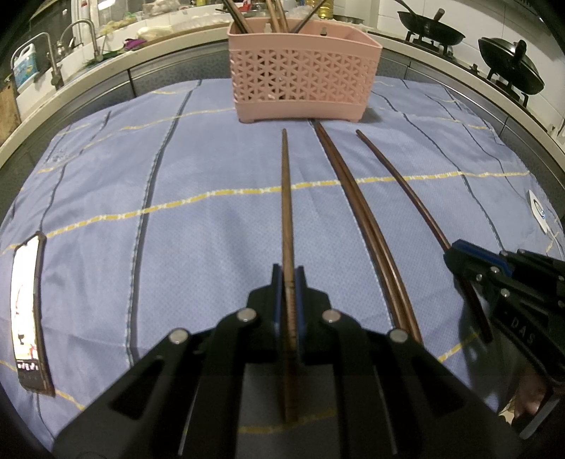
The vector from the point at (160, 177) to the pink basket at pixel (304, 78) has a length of 7 inches.
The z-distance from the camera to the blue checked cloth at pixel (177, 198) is 6 inches.
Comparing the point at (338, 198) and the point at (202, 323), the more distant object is the point at (338, 198).
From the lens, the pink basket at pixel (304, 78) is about 7 inches away.
